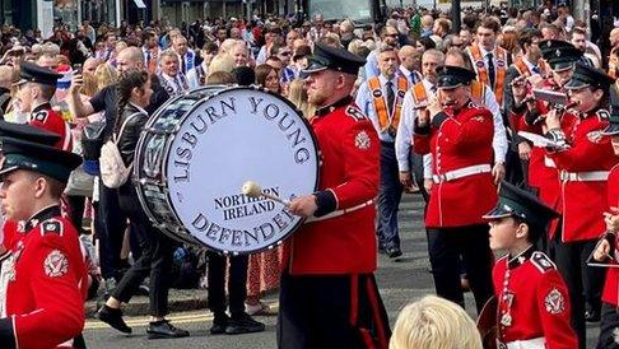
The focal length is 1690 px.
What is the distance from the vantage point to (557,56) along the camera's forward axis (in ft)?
40.1

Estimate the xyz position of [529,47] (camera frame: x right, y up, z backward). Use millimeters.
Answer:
(2510, 1448, -19192)

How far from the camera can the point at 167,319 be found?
40.3 ft

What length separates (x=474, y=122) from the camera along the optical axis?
35.9 ft

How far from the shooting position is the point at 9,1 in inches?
1882

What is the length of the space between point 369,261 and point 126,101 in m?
4.12

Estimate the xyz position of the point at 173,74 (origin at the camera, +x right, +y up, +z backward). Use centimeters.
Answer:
(-135, 100, -1692)

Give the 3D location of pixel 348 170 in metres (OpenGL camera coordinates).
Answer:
(0.18, 0.02, -7.95)

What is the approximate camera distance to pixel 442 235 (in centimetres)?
1068

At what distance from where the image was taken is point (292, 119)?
786 centimetres

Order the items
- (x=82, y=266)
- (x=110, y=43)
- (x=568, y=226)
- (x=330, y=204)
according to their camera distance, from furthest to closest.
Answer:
(x=110, y=43) > (x=568, y=226) > (x=330, y=204) > (x=82, y=266)

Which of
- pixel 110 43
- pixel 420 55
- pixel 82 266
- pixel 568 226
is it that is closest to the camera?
pixel 82 266

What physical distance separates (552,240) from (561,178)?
396mm

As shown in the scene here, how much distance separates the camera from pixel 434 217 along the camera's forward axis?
10678mm

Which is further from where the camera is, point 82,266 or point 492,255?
point 492,255

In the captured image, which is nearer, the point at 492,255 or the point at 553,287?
the point at 553,287

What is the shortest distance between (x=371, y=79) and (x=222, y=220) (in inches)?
330

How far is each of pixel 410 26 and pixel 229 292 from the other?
32.6 meters

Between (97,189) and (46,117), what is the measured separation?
165cm

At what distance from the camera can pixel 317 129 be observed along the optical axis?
8049mm

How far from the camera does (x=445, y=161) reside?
10.9m

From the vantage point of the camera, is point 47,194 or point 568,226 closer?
point 47,194

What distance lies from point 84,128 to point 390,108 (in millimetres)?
3786
